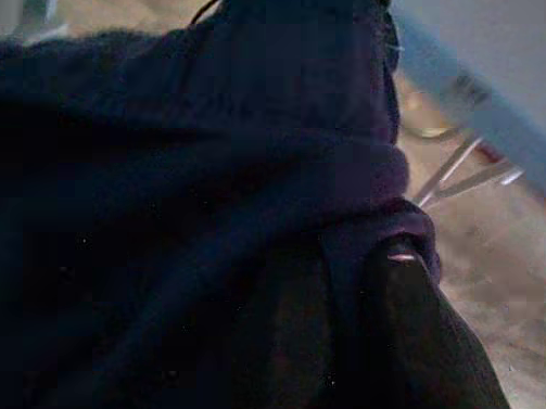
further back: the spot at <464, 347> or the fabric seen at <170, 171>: The fabric seen at <170, 171>.
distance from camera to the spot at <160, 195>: 87 millimetres.
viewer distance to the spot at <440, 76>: 336 millimetres.
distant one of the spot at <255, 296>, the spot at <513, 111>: The spot at <513, 111>.
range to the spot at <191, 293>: 79 millimetres.
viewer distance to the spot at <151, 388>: 80 millimetres.
